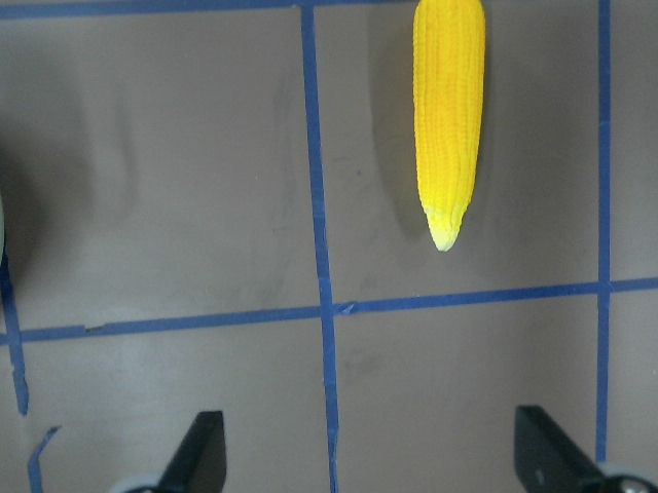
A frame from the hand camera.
- What offset, measured in the gripper's frame, separates the fingertips from the corn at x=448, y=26? (in millimeters) A rough figure will do. Answer in a sentence.
- 66 mm right, 191 mm up and 184 mm forward to get there.
